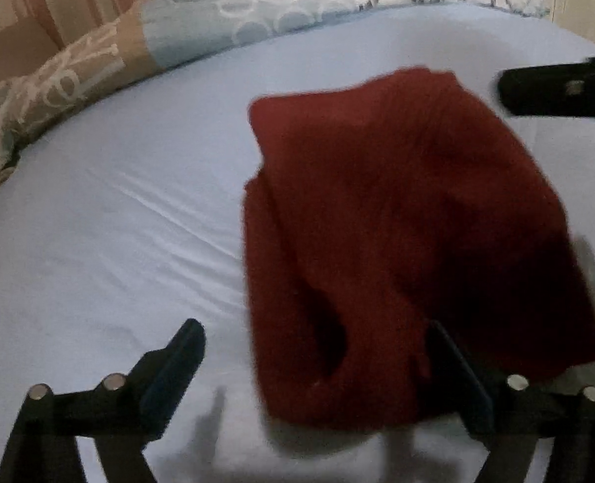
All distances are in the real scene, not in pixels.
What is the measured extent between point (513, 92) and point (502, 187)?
75 millimetres

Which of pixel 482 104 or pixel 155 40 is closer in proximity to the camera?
pixel 482 104

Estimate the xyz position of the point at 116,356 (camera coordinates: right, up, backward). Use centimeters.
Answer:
(-14.2, -9.0, -19.4)

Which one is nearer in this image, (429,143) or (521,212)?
(521,212)

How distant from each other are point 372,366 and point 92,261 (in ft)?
0.922

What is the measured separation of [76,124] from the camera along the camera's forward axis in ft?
1.838

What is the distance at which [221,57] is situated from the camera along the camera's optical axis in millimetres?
556

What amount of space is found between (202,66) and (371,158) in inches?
22.30

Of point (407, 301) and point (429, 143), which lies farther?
point (429, 143)

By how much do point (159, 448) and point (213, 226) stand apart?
7.17 inches

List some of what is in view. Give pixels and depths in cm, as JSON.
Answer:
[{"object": "smooth pale blue bedsheet", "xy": [106, 226], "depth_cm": 28.8}, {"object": "red garment", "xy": [393, 226], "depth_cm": 14.0}]

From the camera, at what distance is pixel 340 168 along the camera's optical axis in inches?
6.13

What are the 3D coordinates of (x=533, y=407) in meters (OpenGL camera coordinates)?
(0.058, -0.043, -0.051)

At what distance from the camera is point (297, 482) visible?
130 mm

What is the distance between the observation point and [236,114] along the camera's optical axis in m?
0.367

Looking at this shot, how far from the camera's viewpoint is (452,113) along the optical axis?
0.172 metres

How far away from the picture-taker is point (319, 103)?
20.7cm

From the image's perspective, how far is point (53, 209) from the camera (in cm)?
34.8
